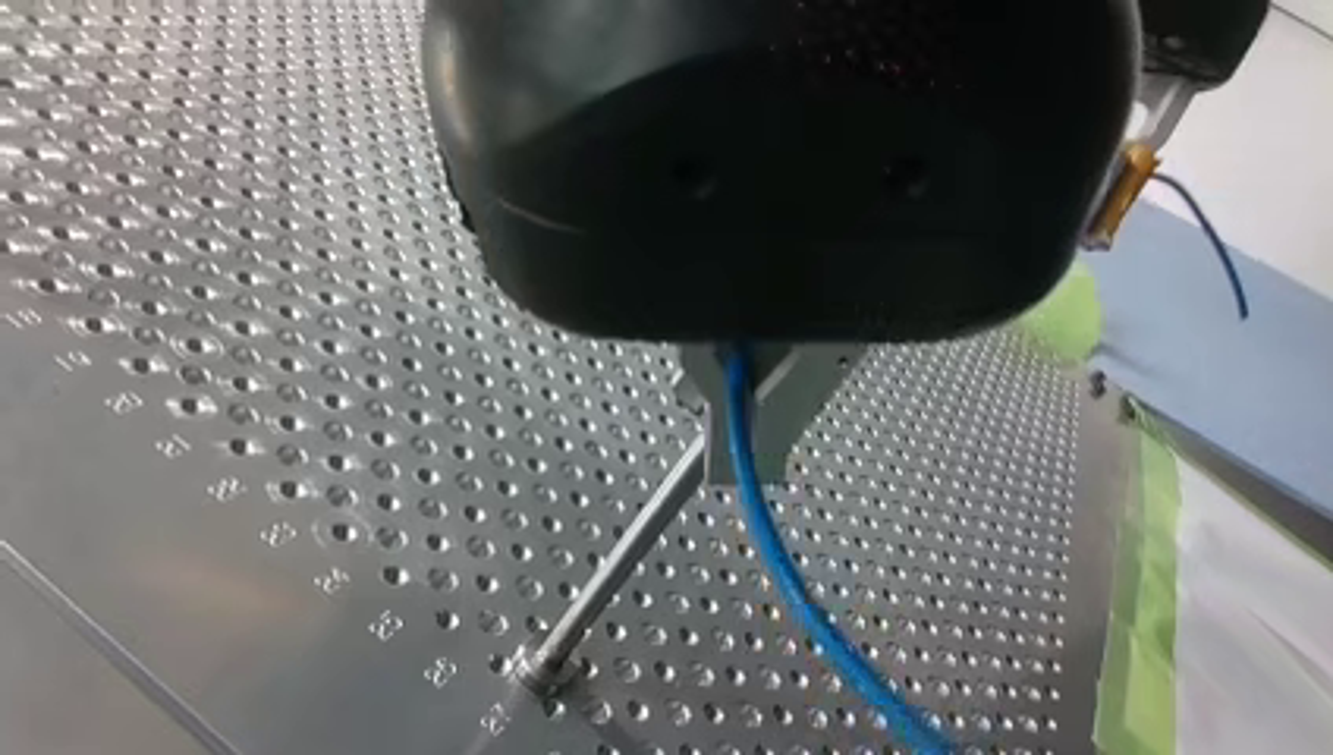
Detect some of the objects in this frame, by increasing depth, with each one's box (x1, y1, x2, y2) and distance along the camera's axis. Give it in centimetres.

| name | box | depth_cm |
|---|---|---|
| green tape strip | [1094, 425, 1182, 755] | 44.5 |
| green tape strip | [1019, 261, 1103, 365] | 83.0 |

